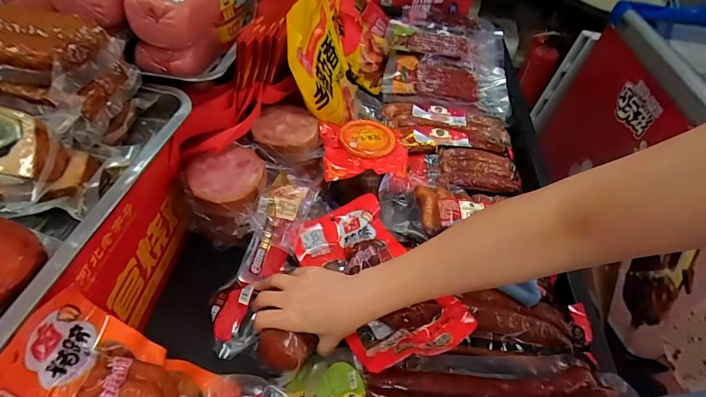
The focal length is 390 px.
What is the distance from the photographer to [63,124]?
1.073ft

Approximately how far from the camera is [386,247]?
0.497 metres

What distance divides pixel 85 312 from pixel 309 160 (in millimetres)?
318

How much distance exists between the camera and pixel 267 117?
1.853ft

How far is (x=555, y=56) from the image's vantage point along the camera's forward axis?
2013 millimetres

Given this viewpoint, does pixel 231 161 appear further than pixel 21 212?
Yes

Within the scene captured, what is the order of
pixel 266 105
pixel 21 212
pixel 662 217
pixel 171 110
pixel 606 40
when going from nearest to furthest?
pixel 662 217 → pixel 21 212 → pixel 171 110 → pixel 266 105 → pixel 606 40

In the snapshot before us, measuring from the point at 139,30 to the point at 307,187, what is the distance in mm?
267

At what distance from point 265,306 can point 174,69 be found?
0.959 feet

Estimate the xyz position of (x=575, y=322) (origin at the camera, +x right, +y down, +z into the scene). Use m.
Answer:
(0.268, 0.150, 0.468)

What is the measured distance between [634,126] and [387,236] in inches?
43.34

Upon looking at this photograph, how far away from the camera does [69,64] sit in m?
0.330

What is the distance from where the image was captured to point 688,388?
34.61 inches

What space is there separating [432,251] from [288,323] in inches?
6.73

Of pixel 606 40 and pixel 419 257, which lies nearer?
pixel 419 257

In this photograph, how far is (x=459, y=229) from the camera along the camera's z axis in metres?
0.346

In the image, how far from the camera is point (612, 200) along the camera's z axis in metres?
0.273

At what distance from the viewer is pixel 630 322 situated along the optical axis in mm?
1071

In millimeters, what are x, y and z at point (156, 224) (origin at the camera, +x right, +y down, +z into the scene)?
(-233, 31, 458)

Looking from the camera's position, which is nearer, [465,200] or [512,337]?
[512,337]

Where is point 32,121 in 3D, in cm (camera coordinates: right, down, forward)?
(-25.8, -6.2, 31.2)

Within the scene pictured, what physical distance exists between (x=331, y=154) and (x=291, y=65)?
129mm

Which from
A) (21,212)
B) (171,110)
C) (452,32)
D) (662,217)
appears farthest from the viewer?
(452,32)
